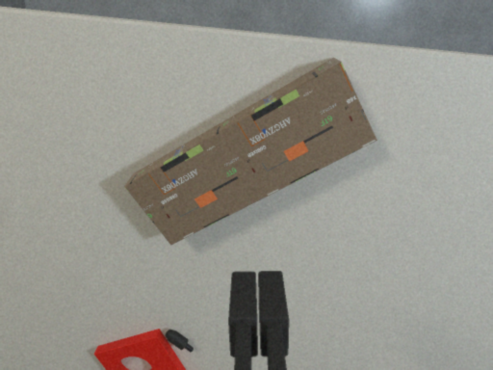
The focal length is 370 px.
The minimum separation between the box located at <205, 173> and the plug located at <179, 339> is 4.4 in.
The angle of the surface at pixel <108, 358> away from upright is 90°.
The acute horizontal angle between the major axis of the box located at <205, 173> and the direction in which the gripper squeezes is 29°.
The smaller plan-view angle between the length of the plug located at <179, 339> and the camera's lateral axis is 46°.
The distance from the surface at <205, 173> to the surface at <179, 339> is 7.3 in.
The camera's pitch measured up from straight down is 25°.
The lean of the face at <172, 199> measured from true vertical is 90°.
